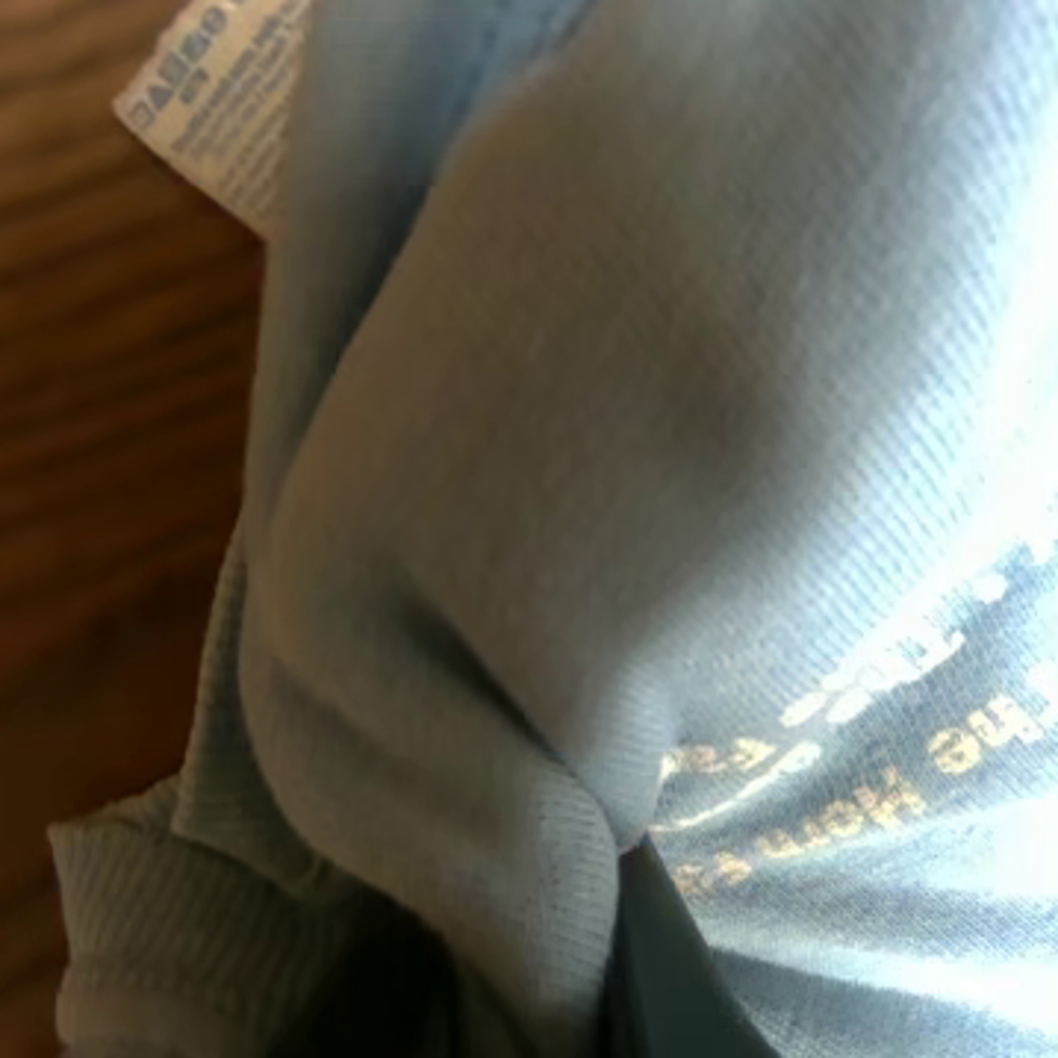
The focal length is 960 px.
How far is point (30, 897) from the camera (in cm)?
10.2
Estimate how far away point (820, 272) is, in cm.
7.4
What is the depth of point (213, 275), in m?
0.086
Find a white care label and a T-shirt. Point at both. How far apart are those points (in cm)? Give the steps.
White care label: pixel (210, 69), depth ~ 8.1 cm
T-shirt: pixel (764, 440), depth ~ 7.6 cm
Difference across the image ~ 5.6 cm
Depth difference = 8.1 - 7.6 = 0.5 cm
Distance = sqrt(difference across the image**2 + depth difference**2) = sqrt(5.6**2 + 0.5**2) = 5.6 cm
